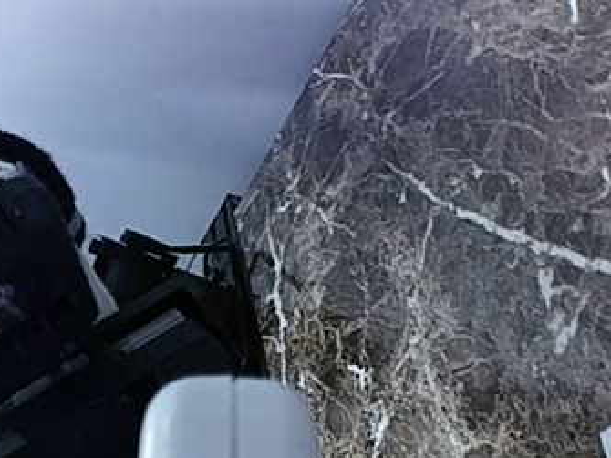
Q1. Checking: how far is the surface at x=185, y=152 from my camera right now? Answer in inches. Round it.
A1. 29 in

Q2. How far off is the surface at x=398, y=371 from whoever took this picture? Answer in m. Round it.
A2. 0.34 m

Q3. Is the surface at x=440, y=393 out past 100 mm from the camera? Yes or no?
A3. yes

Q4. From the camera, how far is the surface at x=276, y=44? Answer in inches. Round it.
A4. 27 in

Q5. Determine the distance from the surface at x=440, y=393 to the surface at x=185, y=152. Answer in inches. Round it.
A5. 20 in

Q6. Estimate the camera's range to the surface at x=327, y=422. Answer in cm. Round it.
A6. 37 cm

